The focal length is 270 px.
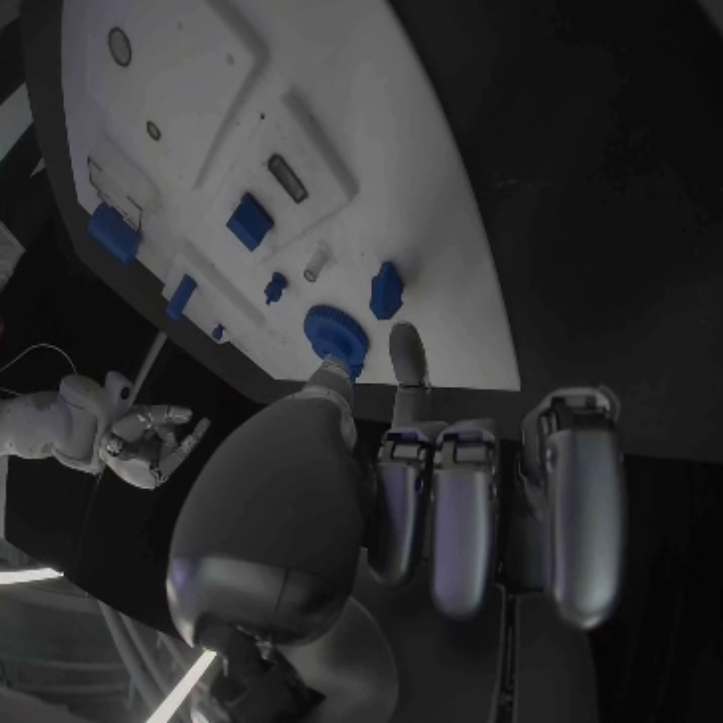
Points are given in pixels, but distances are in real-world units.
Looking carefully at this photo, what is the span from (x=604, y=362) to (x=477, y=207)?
118mm

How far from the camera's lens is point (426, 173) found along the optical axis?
0.352 feet

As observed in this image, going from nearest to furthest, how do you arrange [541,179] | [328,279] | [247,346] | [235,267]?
1. [541,179]
2. [328,279]
3. [235,267]
4. [247,346]

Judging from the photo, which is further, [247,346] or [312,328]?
[247,346]

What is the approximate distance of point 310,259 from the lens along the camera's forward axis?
6.73 inches

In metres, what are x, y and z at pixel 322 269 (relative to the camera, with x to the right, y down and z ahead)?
(-0.027, -0.052, 0.185)

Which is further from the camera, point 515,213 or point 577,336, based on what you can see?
point 577,336

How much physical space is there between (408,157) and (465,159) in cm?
2.5

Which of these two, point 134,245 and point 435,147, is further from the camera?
point 134,245

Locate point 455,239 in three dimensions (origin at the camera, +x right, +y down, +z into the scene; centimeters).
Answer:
(4.6, -4.9, 12.6)

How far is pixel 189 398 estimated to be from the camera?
1062mm

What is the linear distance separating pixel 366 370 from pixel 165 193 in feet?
0.742

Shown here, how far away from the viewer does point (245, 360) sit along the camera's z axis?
44.9 cm

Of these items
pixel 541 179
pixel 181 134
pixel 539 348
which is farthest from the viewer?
pixel 539 348

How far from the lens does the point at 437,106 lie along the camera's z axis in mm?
84

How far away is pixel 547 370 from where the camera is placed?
16.3 cm

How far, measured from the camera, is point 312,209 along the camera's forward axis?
13.7 cm

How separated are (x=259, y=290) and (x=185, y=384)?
107.4 cm

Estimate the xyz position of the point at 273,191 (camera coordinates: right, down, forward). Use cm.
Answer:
(-4.8, -7.6, 13.5)

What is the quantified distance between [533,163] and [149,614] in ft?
5.585

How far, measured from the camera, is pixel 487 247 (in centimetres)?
12.1

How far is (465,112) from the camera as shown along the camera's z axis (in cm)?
8.6

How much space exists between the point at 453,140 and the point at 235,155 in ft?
0.391
